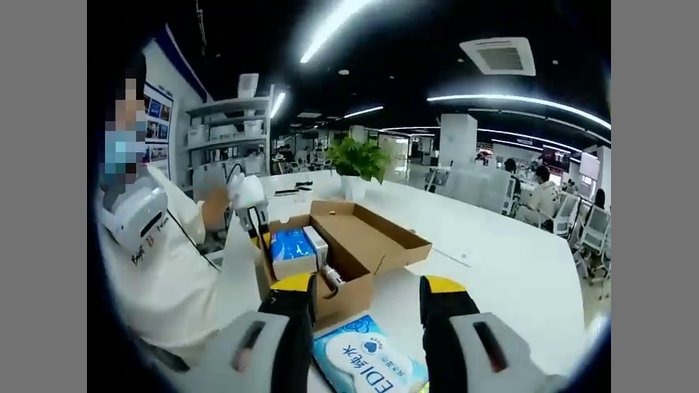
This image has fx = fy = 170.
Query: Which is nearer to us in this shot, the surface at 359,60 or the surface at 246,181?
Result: The surface at 246,181.
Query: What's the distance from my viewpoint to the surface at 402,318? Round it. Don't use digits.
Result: Twenty-five centimetres.
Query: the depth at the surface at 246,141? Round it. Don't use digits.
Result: One hundred ninety-three centimetres.
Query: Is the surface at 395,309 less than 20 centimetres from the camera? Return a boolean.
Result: False
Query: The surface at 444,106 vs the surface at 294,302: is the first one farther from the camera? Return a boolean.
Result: True
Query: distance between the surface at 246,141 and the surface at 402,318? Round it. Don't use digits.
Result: Two hundred sixty-two centimetres.
